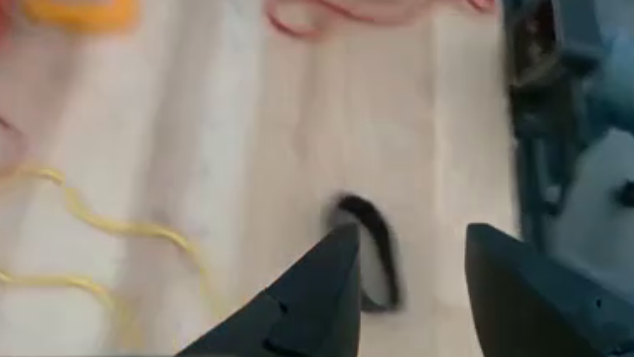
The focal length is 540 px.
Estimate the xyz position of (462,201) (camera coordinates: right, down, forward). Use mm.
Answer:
(73, 12, 268)

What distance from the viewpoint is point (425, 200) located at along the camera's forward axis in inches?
10.43

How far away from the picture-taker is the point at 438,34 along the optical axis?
0.988 ft

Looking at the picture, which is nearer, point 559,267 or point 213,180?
point 559,267

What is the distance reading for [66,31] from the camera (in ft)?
0.865

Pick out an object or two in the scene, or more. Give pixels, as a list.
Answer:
- yellow band [76, 242]
- small black band [369, 250]

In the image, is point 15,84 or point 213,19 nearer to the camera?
point 15,84

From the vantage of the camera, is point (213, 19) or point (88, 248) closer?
point (88, 248)

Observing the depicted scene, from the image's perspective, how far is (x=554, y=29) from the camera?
0.256 metres

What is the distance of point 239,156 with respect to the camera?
0.842ft

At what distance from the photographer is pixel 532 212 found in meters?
0.273

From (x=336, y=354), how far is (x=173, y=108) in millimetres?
205

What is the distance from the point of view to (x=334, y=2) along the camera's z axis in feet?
0.971

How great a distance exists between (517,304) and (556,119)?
219 mm

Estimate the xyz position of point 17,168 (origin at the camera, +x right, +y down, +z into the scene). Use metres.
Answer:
(-0.125, -0.005, 0.239)

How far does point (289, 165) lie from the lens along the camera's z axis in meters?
0.259

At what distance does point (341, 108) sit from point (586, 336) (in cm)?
22.1

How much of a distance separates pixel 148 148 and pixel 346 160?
0.299 ft
